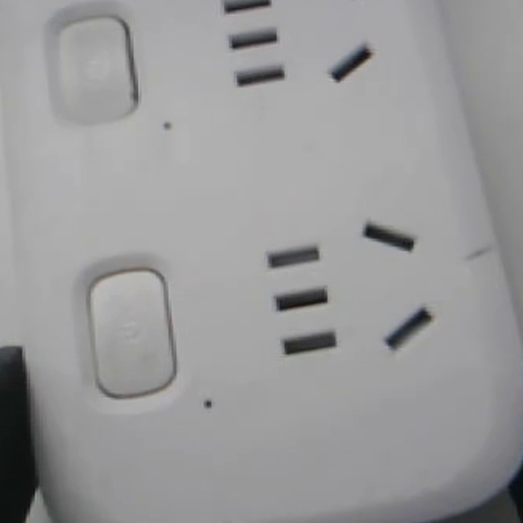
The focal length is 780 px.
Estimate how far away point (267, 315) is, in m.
0.120
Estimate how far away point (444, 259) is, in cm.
12.2
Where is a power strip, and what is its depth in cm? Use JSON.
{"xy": [274, 353], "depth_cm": 11.9}
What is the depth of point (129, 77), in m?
0.133
